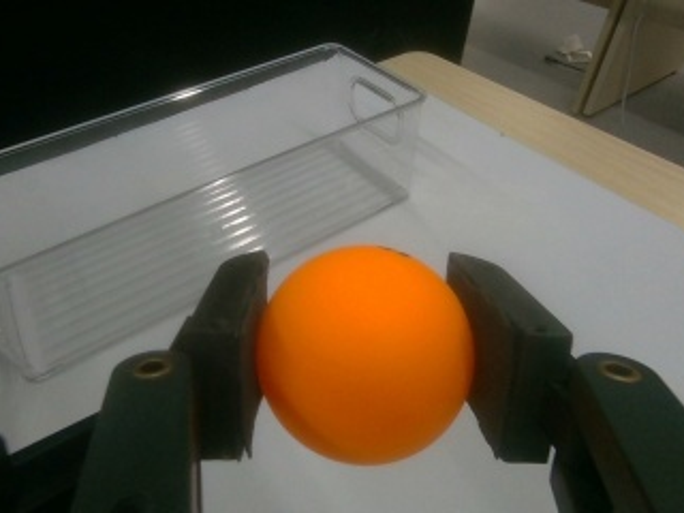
Camera distance of the orange ball at (x=364, y=353)? Report lengths in centimeters. Just the number.
=> 6.4
From this vantage point, how far off is the point at (x=184, y=114)? Report lengths in centimeters. Just the number.
=> 28.5
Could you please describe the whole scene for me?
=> A dark two-fingered gripper is holding an orange ball over a white surface with a light wood edge. Behind it sits an empty, clear container with a handle opening at one end. Part of a grey floor and some wooden furniture can be seen in the background.
So how far away from us is the point at (x=298, y=206) in this picture? Report lengths in centimeters. Just the number.
=> 26.9
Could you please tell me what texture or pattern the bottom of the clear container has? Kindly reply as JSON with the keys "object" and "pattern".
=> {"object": "bottom of the clear container", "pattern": "parallel ridges"}
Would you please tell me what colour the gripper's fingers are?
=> The gripper's fingers are a dark, nearly black colour.
The point at (x=665, y=257) closer than 71 cm to the lens?
=> yes
